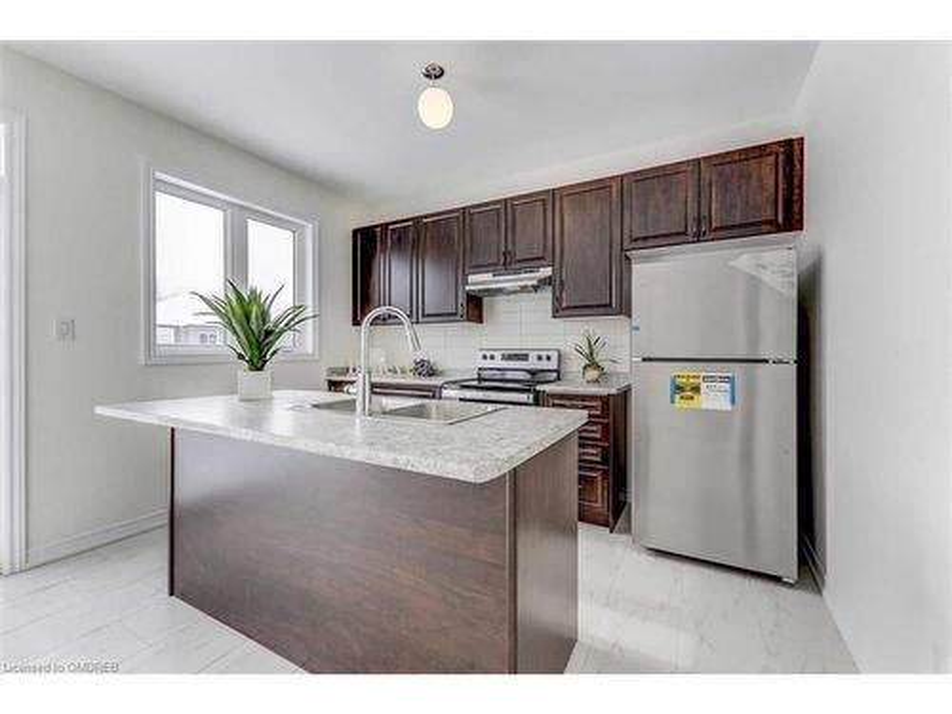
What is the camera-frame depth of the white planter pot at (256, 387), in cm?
191.3
